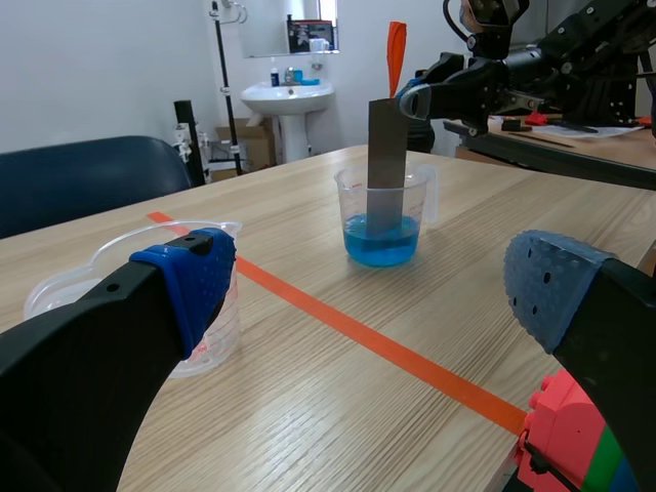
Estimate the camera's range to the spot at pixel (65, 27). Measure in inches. It's roughly 67.2 in from the lens.
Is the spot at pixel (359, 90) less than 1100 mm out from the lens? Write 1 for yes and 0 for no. 0
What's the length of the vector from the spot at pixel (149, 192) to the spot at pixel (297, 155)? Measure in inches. It's about 67.1 in.
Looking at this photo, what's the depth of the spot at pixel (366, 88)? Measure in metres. About 2.175 m from the camera.
